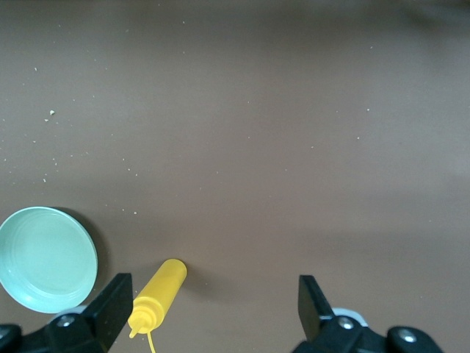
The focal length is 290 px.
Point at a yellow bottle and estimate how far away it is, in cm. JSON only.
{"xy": [152, 303], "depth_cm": 37.6}
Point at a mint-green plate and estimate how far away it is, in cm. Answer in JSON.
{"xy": [48, 251], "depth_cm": 52.2}
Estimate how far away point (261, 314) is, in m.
0.49
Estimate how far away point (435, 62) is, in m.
0.42
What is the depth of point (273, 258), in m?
0.48
